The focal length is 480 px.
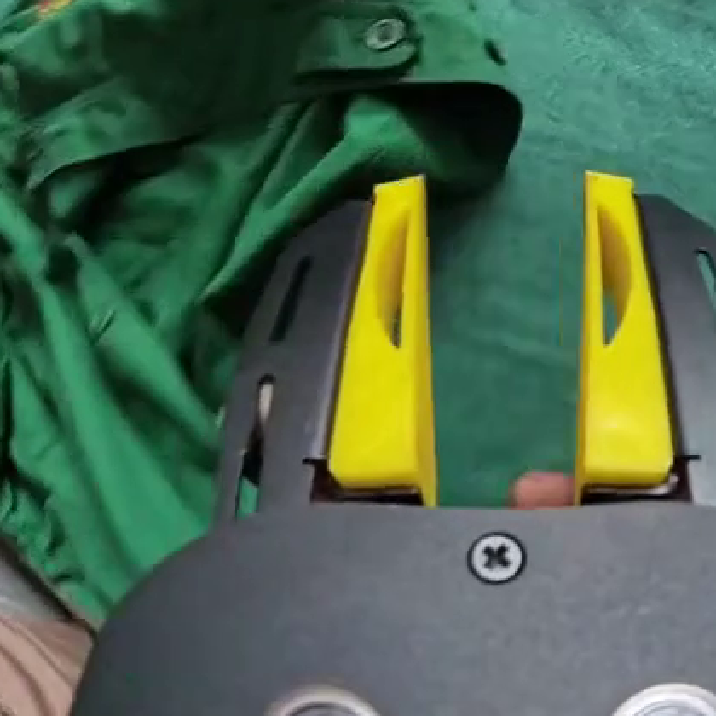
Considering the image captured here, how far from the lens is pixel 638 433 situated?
63 millimetres

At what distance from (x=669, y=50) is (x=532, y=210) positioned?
0.151 m

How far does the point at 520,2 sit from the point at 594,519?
0.335m

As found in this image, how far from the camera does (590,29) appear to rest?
23.5 cm

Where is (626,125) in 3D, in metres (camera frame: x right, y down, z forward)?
(0.159, -0.136, 0.233)

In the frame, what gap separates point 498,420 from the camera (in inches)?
10.52

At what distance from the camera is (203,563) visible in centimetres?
6.2

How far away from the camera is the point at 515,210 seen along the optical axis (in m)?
0.256

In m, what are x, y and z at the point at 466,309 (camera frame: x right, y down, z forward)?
(0.060, -0.026, 0.265)

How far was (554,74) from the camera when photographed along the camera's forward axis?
9.61 inches

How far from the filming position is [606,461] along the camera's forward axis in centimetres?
6.3

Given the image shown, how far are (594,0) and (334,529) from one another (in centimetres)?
34.6

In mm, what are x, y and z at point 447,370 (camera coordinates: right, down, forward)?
(49, 8, 272)

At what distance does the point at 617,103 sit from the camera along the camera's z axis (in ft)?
0.766

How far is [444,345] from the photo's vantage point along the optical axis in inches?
10.61

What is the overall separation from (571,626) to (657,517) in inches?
0.63

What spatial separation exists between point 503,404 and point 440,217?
0.114 meters

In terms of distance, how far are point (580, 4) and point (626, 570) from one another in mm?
341
